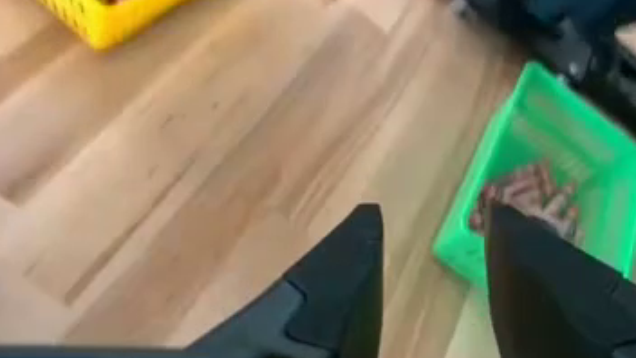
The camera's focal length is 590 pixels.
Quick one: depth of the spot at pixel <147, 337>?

Roughly 284 mm.

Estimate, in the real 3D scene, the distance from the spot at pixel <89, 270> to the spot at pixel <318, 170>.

Close to 133 mm.

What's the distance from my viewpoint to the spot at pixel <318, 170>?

It's roughly 353 mm from the lens.

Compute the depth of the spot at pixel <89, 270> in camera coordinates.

About 287 mm from the camera.

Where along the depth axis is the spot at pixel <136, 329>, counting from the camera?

It's about 284 mm away.

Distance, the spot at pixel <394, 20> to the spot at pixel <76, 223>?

Straight line: 259 mm.

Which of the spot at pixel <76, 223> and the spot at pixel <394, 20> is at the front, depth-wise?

That would be the spot at pixel <76, 223>.

